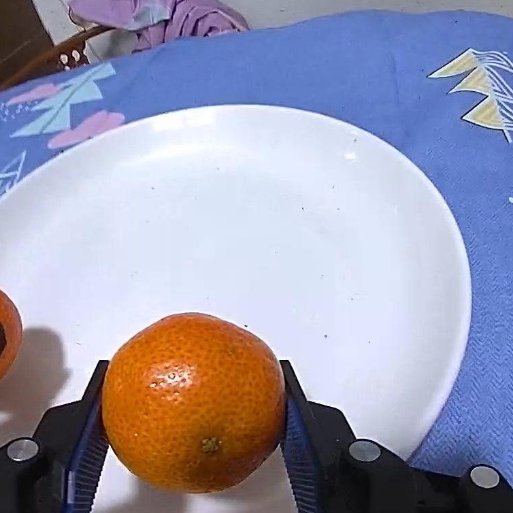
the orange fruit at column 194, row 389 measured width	4.3 centimetres
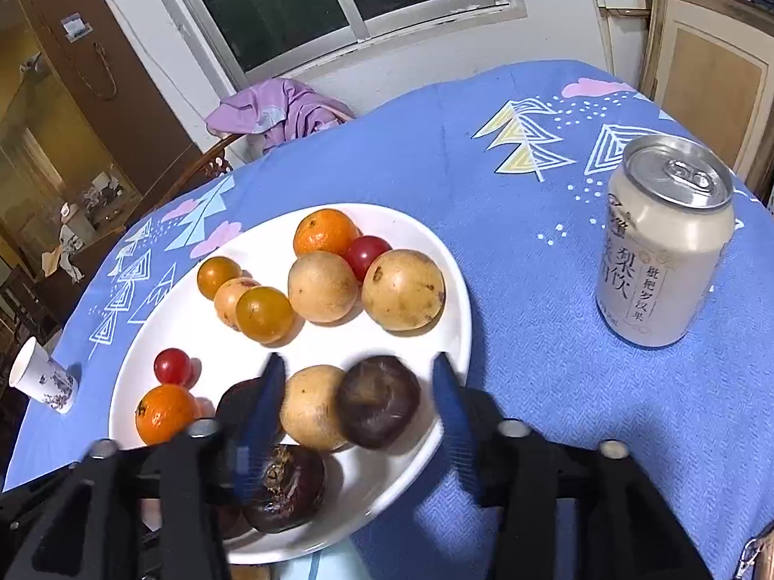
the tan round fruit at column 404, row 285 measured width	4.4 centimetres
